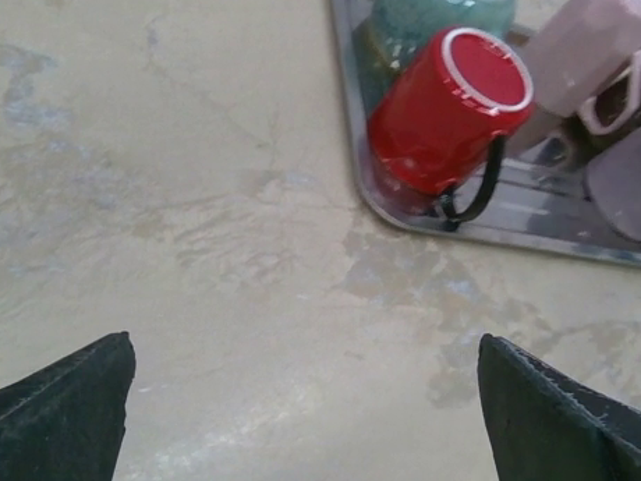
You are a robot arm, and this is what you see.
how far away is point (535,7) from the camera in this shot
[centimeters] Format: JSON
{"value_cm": 65.1}
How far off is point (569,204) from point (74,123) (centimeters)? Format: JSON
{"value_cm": 38.8}
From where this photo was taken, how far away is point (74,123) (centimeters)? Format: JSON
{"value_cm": 34.2}
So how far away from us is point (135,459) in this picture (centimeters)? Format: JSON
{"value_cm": 27.2}
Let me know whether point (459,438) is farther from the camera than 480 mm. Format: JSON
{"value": false}
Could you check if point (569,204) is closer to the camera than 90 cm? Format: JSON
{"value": true}
